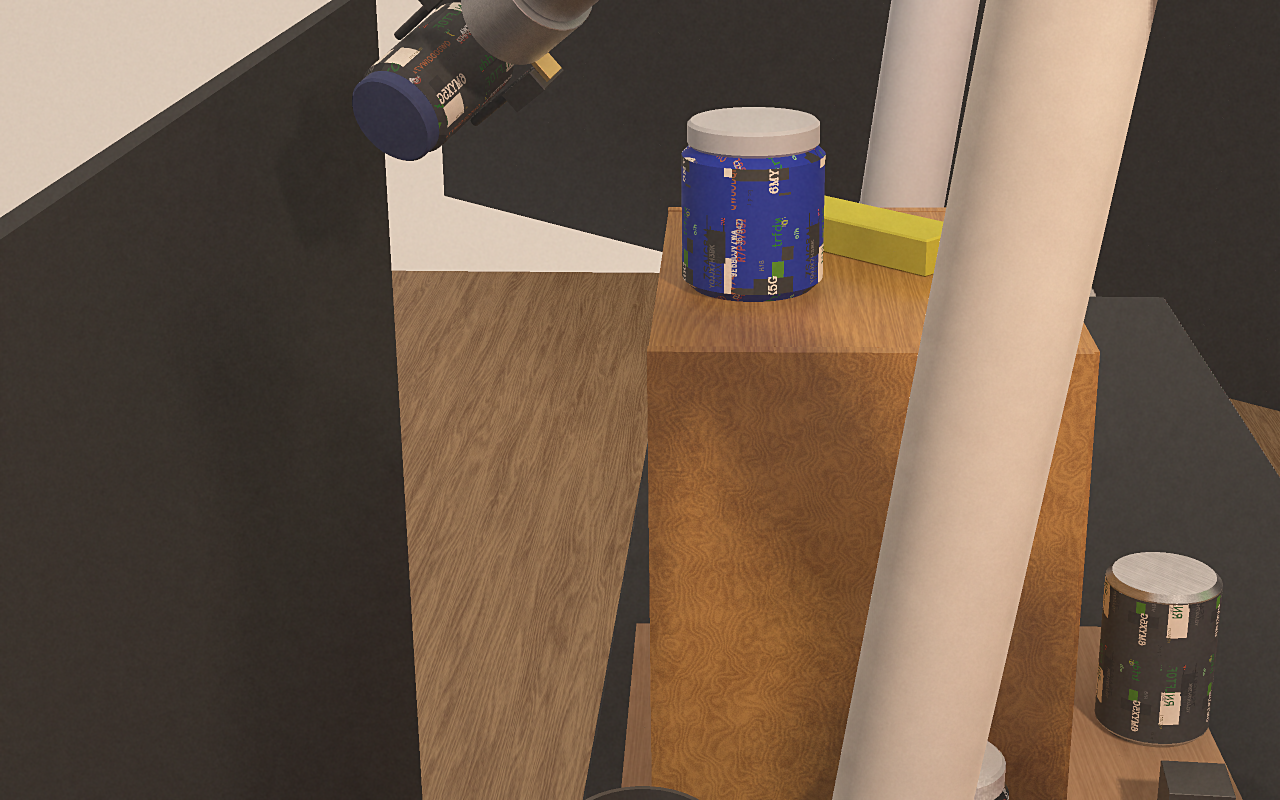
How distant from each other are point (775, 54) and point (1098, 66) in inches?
189.83

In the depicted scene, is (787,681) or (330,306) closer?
(787,681)

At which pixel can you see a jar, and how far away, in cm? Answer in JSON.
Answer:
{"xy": [753, 204], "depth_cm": 108.8}

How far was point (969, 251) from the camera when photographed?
68.7cm

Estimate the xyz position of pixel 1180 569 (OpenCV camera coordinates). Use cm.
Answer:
(35.3, 11.1, 124.6)

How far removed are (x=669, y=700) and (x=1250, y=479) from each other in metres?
0.78

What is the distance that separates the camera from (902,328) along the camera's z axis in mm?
1063

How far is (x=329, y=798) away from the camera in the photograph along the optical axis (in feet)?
6.48

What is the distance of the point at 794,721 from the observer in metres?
1.10

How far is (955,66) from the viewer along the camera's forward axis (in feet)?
4.64

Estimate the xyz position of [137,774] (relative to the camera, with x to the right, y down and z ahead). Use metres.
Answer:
(-0.361, 0.269, 1.372)

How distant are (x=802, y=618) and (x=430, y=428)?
11.366 feet

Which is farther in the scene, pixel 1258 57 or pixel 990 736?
pixel 1258 57

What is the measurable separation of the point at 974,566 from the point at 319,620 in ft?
4.21

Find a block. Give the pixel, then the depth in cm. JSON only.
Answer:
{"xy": [881, 236], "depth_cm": 117.3}

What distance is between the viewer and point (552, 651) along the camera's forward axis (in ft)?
11.23

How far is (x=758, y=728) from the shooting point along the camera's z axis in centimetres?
110.4

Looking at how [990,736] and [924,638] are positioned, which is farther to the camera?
[990,736]

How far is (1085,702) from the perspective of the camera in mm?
1306
